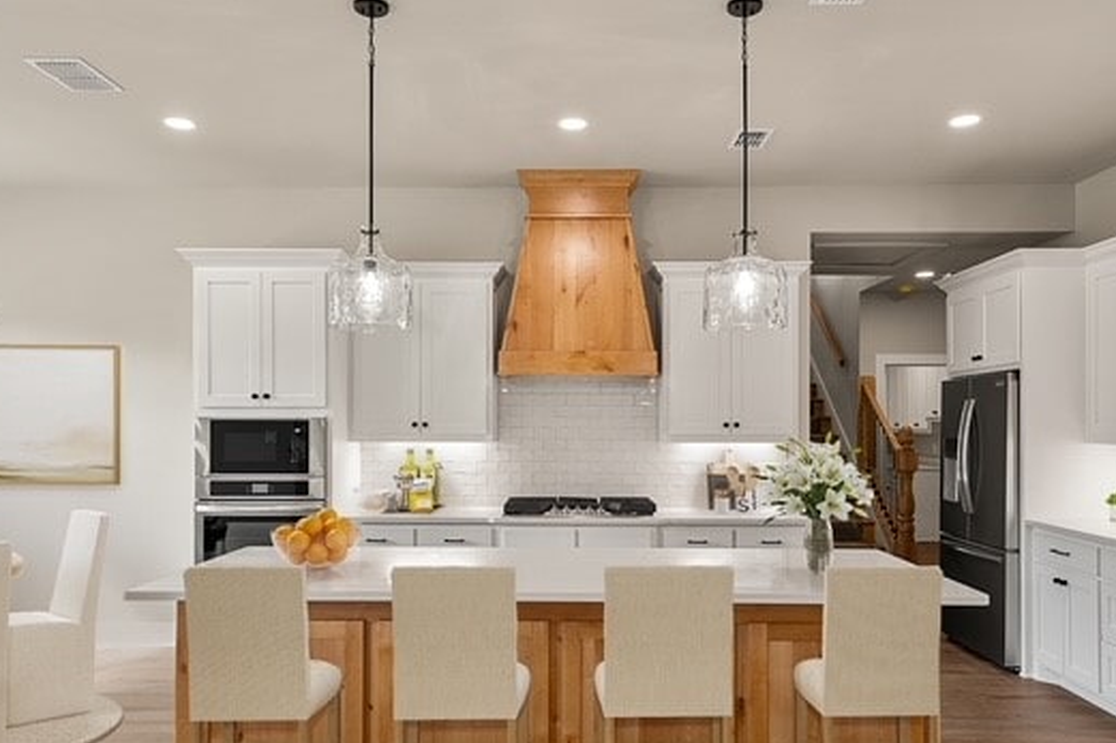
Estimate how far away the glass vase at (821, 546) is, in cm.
325.8
